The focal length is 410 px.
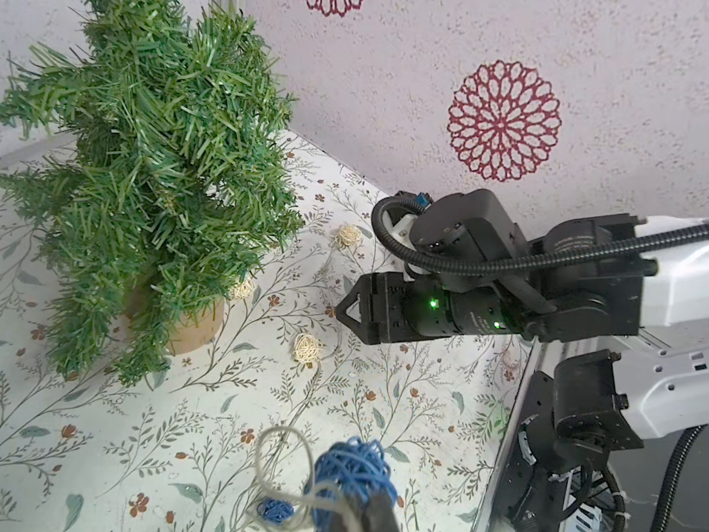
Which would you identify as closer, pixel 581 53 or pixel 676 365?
pixel 676 365

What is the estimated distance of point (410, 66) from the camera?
0.672 m

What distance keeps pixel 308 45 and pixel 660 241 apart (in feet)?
2.194

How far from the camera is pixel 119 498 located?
14.30 inches

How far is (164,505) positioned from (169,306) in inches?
7.38

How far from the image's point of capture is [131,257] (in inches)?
12.68

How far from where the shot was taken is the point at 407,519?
0.405 metres

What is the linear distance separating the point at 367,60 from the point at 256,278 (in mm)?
408

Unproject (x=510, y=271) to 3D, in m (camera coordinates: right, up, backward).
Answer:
(0.108, -0.004, -0.280)

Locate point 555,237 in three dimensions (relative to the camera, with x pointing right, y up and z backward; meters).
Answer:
(0.148, 0.019, -0.298)

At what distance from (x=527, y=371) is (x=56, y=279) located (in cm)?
59.0

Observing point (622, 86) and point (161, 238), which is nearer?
point (161, 238)

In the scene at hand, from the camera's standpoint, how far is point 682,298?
260mm

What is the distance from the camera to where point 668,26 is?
0.477 m

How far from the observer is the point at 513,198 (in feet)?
2.241

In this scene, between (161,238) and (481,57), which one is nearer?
(161,238)

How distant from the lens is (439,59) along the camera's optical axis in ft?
2.105
